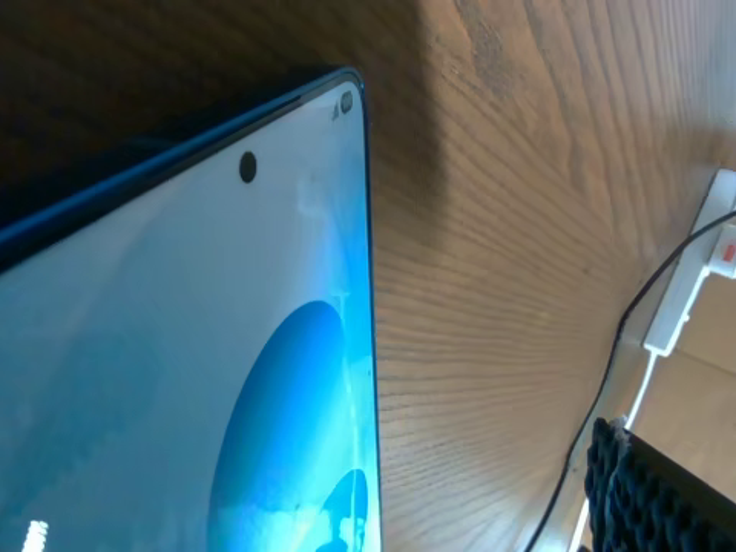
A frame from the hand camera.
[request] Who's farther from the camera here, point (675, 514) or point (500, 434)?
[reply] Point (500, 434) sits farther back.
[request] What's the camera depth reading for point (660, 479)? Give it in m.
[reply] I'd estimate 0.070 m.
[request] What is the distance between the camera and point (200, 255)? Give it in m.
[reply] Depth: 0.065 m.
